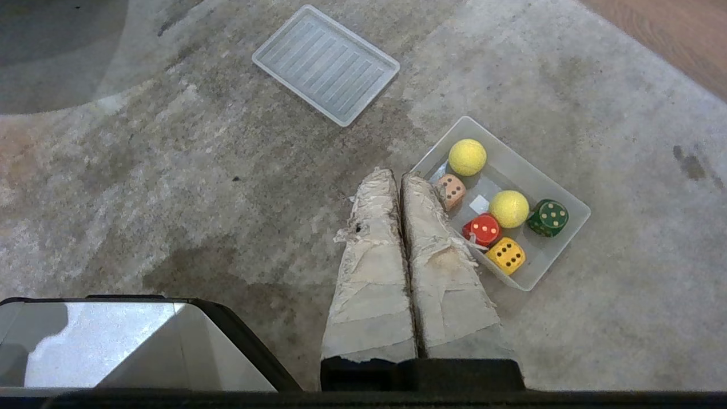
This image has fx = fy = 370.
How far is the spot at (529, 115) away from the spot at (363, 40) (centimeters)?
Roughly 36.7 cm

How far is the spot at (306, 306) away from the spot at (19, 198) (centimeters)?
Roughly 61.8 cm

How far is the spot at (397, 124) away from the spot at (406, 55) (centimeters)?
Roughly 16.1 cm

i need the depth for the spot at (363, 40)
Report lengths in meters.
Roughly 0.764 m

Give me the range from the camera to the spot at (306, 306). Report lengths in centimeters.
Roughly 62.9 cm

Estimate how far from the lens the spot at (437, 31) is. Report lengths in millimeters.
Roughly 768 mm

